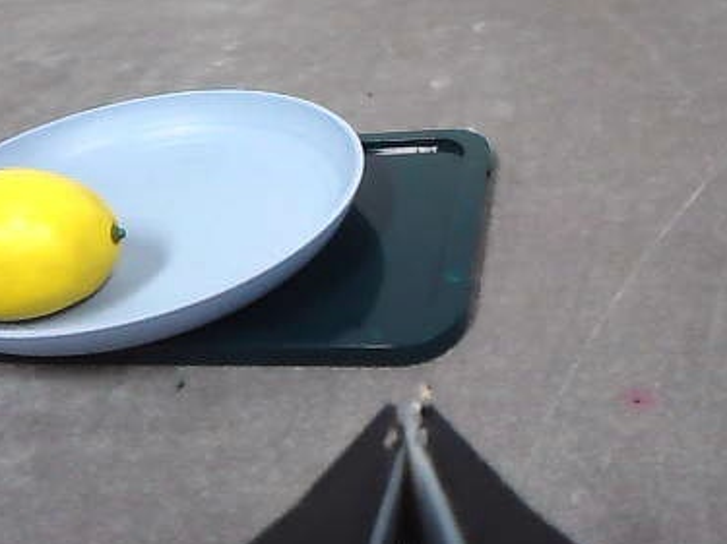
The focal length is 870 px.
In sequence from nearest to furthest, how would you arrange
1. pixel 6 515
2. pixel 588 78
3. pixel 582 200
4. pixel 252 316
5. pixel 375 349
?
1. pixel 6 515
2. pixel 375 349
3. pixel 252 316
4. pixel 582 200
5. pixel 588 78

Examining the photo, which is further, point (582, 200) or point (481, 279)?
point (582, 200)

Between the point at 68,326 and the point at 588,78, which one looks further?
the point at 588,78

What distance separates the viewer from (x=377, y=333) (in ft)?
1.04

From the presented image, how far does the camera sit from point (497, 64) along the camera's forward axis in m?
0.51

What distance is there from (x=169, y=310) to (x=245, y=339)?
33mm

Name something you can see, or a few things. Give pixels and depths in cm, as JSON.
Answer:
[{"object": "plate", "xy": [239, 173], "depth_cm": 41.7}, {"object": "lemon", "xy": [14, 244], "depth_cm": 31.7}]

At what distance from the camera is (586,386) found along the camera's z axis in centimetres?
29.0

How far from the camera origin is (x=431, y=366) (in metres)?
0.31

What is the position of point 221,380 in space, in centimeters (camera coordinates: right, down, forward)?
(-5.1, 3.9, 31.8)

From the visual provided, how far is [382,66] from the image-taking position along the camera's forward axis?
0.53 metres

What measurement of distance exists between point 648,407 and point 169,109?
28.7cm

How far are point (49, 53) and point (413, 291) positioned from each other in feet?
1.33

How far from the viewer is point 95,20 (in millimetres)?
669

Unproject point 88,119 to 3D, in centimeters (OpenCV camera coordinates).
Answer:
(-13.8, -7.7, 44.6)

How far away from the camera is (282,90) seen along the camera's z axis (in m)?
0.52

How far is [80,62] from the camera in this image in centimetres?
60.0

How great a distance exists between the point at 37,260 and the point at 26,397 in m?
0.05
